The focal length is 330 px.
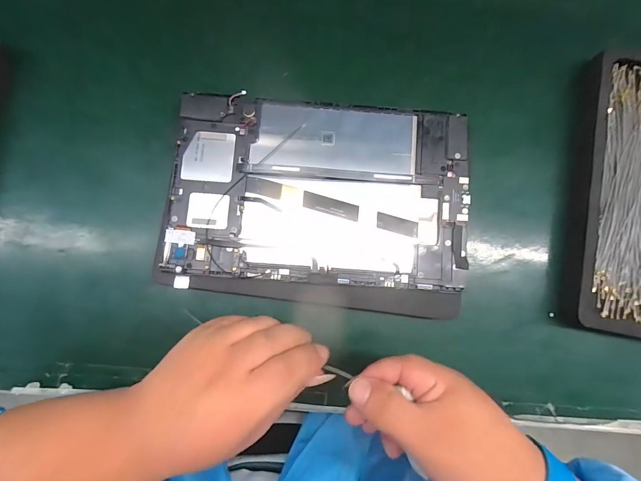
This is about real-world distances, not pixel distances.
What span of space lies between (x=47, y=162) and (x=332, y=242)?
0.821 feet

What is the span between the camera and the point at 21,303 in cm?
26.6

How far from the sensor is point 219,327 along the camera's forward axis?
201 millimetres

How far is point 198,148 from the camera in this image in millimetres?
270

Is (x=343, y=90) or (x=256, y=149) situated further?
(x=343, y=90)

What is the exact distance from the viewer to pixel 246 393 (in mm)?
175

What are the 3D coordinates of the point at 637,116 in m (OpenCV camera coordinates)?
(0.274, -0.107, 0.285)

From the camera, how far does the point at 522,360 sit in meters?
0.274

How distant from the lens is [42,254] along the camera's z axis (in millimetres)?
278

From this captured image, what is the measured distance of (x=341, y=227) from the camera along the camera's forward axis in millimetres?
266

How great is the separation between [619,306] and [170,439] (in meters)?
0.345

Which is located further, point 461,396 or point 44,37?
point 44,37

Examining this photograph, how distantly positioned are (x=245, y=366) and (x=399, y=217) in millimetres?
164

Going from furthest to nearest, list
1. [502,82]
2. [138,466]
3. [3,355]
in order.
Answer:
1. [502,82]
2. [3,355]
3. [138,466]

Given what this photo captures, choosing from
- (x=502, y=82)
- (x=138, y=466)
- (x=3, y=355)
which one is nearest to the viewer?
(x=138, y=466)

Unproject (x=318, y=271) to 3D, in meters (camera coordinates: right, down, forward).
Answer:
(-0.002, 0.024, 0.260)

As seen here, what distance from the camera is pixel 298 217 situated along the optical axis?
0.266 metres

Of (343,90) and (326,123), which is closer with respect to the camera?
(326,123)

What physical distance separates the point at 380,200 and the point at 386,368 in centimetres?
12.9

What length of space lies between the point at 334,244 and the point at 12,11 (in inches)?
13.38

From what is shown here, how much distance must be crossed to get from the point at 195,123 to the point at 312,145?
0.322 feet

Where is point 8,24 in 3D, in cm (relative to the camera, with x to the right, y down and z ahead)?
(-26.6, -18.4, 28.0)

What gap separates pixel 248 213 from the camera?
0.875 ft
